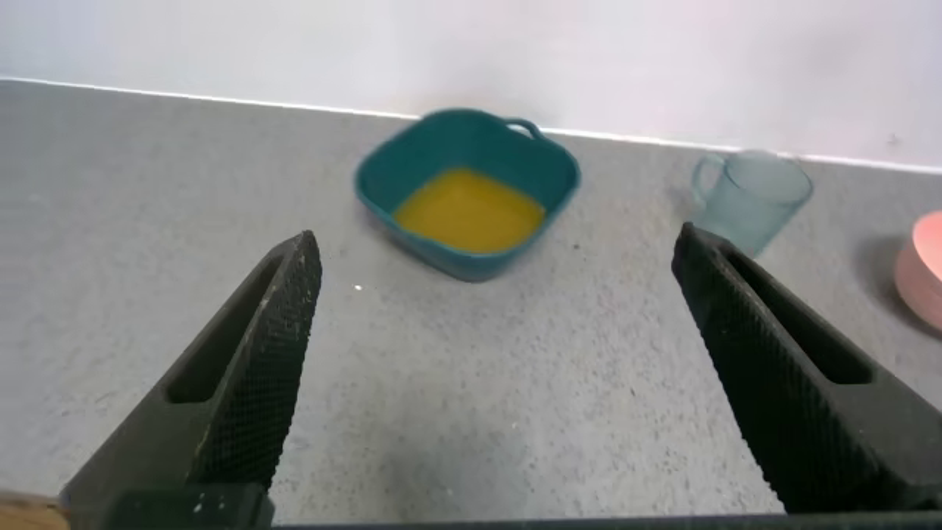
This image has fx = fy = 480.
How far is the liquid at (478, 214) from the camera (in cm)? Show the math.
Physical span: about 15.4 cm
Edges: (417, 191), (531, 235)
Apparent span = sqrt((531 - 417)^2 + (235 - 191)^2) = 122 px
Distance from the camera = focal length * physical span / apparent span = 480 * 15.4 / 122 = 60.6 cm
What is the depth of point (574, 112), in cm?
67.6
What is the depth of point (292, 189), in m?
0.612
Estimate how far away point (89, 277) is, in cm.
51.5
